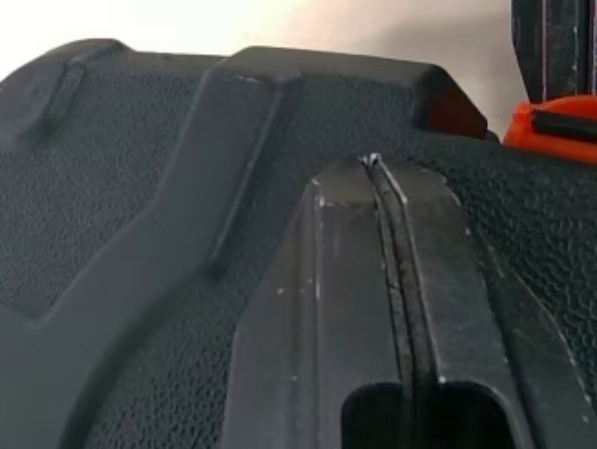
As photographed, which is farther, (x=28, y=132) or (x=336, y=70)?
(x=28, y=132)

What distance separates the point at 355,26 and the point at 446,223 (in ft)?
0.422

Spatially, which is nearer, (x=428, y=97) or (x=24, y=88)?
(x=428, y=97)

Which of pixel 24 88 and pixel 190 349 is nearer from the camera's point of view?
pixel 190 349

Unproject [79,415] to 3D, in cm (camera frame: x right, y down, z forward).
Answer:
(-3.4, 3.0, 11.7)

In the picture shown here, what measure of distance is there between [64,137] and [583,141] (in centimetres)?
9.7

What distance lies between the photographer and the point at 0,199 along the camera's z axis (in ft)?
0.478

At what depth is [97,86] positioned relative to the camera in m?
0.145

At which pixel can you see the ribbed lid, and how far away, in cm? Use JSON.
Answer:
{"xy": [57, 307], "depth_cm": 12.8}

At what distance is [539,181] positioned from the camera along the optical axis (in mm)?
102

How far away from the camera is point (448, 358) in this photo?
0.202ft

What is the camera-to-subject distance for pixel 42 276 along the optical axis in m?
0.133

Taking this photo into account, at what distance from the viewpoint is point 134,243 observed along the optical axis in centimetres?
12.5

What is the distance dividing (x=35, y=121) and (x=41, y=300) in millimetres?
38

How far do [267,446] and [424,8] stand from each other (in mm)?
153

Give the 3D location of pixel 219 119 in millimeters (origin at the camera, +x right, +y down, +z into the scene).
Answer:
(-14, -19, 126)

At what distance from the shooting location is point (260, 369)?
65mm

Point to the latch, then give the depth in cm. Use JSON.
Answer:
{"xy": [596, 130], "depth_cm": 10.9}

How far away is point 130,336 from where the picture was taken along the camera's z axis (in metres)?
0.119
